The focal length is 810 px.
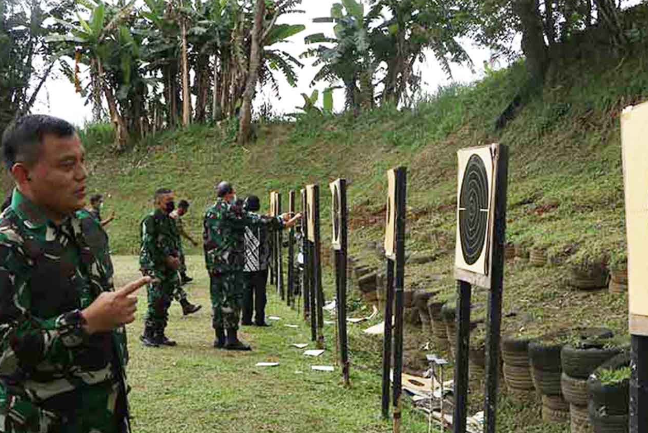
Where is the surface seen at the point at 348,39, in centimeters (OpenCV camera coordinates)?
(78, -562, 2561)

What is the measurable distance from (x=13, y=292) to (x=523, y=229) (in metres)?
9.61

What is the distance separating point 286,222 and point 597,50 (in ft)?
33.2

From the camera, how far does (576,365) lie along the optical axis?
15.3ft

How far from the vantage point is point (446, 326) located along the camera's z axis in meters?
7.44

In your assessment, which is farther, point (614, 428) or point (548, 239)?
point (548, 239)

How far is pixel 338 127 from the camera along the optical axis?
26.3 m

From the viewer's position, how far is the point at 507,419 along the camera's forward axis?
18.1ft

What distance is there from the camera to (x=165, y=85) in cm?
2832

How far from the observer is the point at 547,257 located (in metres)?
8.69

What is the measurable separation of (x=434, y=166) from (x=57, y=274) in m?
17.9

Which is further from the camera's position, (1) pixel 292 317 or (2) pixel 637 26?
(2) pixel 637 26

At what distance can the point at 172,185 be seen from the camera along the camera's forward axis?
25039mm

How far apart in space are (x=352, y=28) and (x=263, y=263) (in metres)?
17.3

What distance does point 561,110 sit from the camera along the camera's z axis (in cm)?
1634

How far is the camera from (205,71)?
27962 mm

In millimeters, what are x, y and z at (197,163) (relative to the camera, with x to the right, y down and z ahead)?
(-4011, -1704, 25907)

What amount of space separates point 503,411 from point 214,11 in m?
22.7

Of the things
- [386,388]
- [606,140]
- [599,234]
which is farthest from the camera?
[606,140]

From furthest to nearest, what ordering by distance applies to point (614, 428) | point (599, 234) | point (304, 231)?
point (304, 231) → point (599, 234) → point (614, 428)

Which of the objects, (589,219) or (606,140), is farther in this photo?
(606,140)

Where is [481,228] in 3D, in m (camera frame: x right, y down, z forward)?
(0.69, 0.05, 3.53)

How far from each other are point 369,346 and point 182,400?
3.49 m
